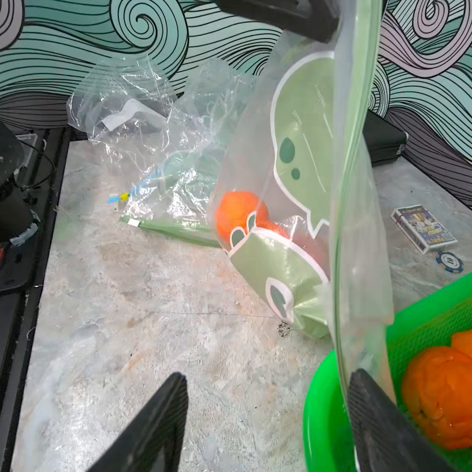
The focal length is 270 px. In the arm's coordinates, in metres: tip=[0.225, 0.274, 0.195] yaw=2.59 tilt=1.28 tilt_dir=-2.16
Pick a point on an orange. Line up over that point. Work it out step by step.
Orange: pixel (450, 397)
Spot straight below the gripper: (233, 470)
Error right in the picture ≈ 0.175 m
Error up in the picture ≈ 0.042 m
Picture right, in the arm's axes = (cos(yaw), sin(yaw)) = (cos(2.59), sin(2.59)) = (-0.852, 0.524)
Picture up, in the arm's axes = (-sin(yaw), cos(yaw)) = (-0.524, -0.852)
Move = error right * picture right + error up * picture up = 0.175 * (-0.852, 0.524) + 0.042 * (-0.524, -0.852) = (-0.171, 0.056) m
New position = tip + move = (0.225, 0.274) + (-0.171, 0.056) = (0.054, 0.330) m
Length of the move = sqrt((-0.171)^2 + 0.056^2) = 0.180 m
Lined up already (within 0.02 m)? 0.180 >= 0.02, so no
